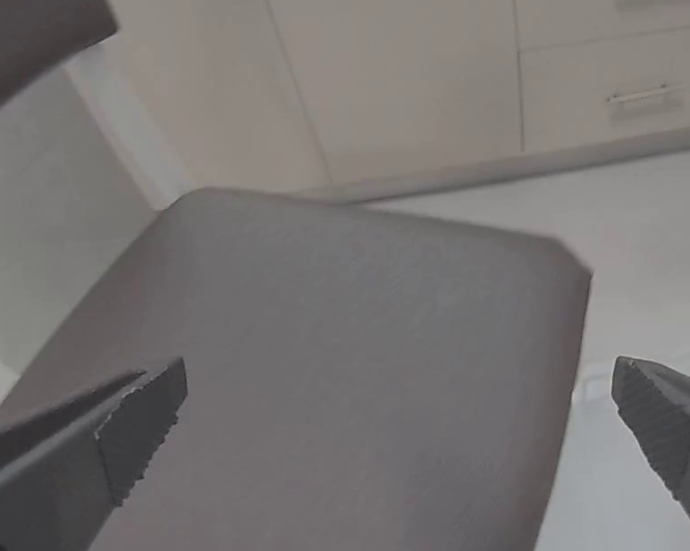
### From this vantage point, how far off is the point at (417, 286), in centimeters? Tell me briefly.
From the viewpoint of this photo, the point at (417, 286) is 29.5 centimeters away.

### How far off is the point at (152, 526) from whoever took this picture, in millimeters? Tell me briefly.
The distance between the lens and the point at (152, 526) is 243 millimeters.

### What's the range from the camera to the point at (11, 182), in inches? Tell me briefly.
From the lens, the point at (11, 182) is about 24.8 inches away.

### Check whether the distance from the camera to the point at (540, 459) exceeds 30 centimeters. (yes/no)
no

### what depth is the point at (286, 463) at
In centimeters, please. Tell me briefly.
Measured from the camera, the point at (286, 463) is 24.8 centimeters away.

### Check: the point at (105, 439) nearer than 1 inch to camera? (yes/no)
no

